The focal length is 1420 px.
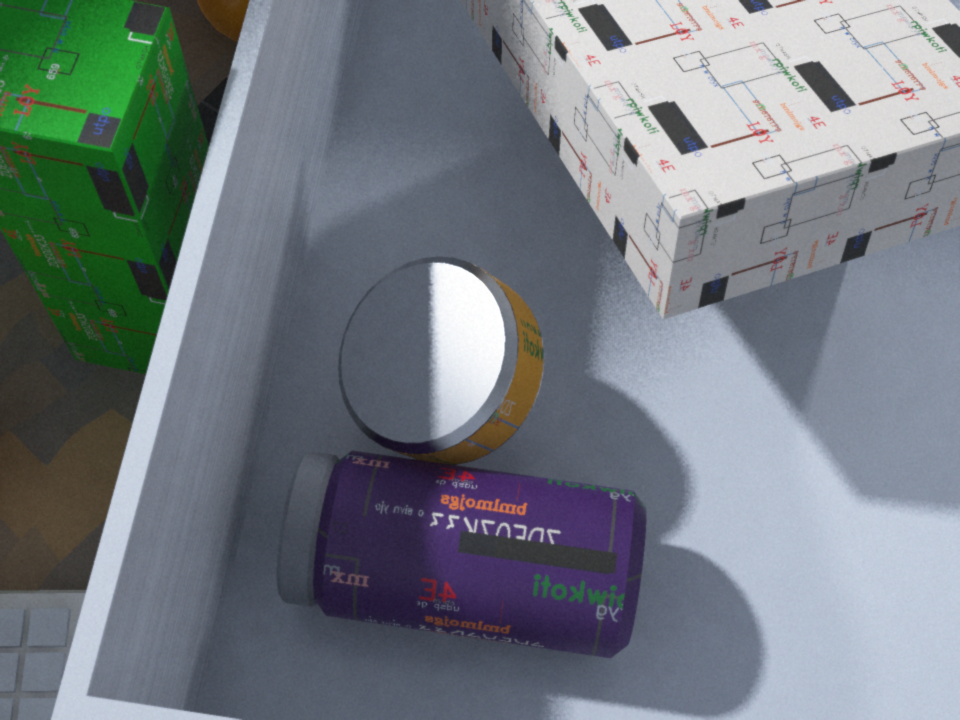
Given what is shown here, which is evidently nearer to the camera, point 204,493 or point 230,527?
point 204,493

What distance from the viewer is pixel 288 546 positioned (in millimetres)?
567

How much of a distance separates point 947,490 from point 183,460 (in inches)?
13.67

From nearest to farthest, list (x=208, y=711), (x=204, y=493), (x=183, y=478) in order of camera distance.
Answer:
(x=183, y=478) < (x=204, y=493) < (x=208, y=711)

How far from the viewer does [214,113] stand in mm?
734

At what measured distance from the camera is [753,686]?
0.606 meters

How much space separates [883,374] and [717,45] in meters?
0.188

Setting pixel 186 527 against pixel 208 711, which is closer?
pixel 186 527

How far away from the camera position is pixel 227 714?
0.599m

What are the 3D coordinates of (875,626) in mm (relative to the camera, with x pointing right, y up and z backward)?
(172, -116, -618)

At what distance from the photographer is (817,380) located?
66.9 centimetres

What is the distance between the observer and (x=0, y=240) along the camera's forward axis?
0.701 meters

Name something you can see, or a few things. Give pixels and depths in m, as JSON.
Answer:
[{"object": "box", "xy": [97, 166], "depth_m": 0.502}]

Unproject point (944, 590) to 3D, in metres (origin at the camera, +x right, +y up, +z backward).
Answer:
(0.205, -0.102, -0.625)

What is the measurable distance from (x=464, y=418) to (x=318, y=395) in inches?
4.52

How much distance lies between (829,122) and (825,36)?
0.173 feet

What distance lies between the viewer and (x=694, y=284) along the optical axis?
0.554 m

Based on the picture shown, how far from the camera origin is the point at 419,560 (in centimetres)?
56.1
